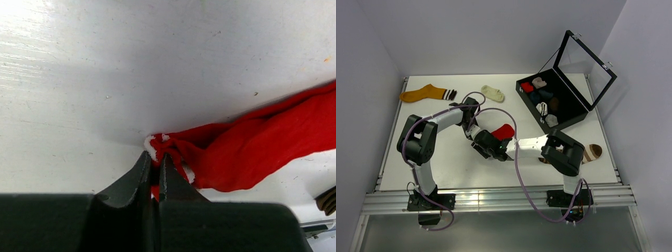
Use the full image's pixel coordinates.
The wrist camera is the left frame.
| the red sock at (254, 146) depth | 16.1 centimeters. |
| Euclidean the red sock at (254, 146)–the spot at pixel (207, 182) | 4.6 centimeters. |
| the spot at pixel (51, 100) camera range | 10.9 centimeters. |
